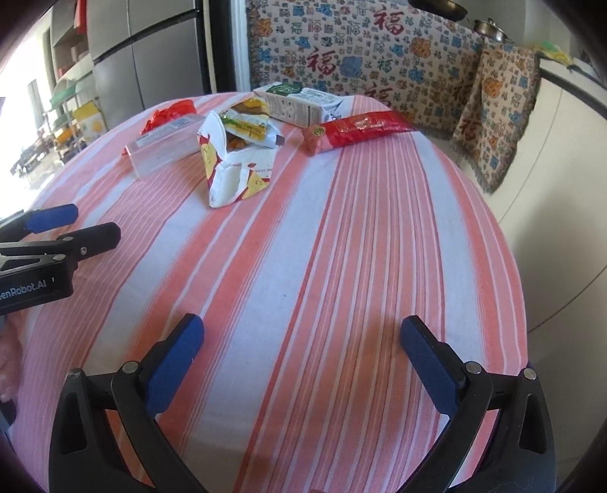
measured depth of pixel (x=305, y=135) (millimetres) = 210
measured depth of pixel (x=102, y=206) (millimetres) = 163
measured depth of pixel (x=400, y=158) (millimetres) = 196
